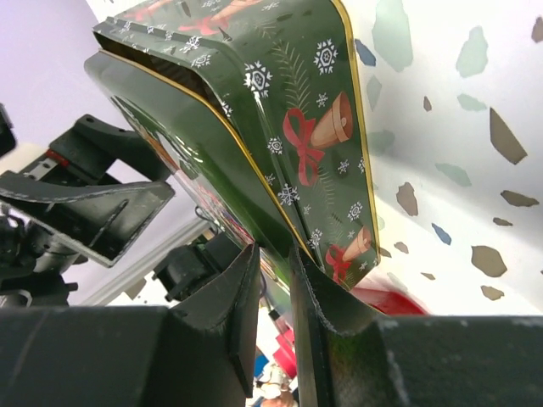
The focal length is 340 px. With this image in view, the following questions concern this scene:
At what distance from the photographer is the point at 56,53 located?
19.62 inches

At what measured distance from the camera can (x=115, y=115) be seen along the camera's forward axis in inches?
24.13

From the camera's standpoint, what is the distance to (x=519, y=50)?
0.079m

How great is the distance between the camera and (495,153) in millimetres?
101

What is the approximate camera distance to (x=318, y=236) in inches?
5.99

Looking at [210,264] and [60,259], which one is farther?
[210,264]

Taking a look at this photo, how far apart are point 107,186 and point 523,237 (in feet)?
0.830

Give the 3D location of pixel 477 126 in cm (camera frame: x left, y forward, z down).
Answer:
(-6.1, 10.1, -2.5)

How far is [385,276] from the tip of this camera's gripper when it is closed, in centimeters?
11.0

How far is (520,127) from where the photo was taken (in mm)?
90

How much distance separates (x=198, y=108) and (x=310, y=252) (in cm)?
8.2

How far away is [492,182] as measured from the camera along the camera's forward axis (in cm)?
10.9

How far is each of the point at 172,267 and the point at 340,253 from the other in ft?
1.380

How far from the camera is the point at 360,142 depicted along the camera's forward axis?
142 millimetres

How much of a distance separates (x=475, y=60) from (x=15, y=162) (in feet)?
1.080

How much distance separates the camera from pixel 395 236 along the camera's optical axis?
0.596ft

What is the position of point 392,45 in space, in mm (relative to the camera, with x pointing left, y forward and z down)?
(-37, 106, -52)

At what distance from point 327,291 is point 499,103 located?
0.229 ft

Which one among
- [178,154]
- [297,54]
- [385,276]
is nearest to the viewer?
[297,54]

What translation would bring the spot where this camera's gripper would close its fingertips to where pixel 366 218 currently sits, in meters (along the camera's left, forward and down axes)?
(-0.048, 0.025, -0.013)

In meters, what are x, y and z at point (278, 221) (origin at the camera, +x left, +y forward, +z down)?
(0.000, 0.132, 0.005)

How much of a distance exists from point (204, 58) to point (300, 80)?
31 millimetres

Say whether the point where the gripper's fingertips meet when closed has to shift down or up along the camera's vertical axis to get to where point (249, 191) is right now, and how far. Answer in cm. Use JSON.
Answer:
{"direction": "up", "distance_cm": 2.4}

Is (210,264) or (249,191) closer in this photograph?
(249,191)

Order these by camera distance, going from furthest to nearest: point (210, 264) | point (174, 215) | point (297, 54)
point (174, 215) → point (210, 264) → point (297, 54)

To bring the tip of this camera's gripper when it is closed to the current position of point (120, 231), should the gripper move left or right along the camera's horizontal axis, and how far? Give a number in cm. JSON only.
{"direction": "left", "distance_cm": 12.6}

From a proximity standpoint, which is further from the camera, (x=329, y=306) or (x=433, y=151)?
(x=433, y=151)
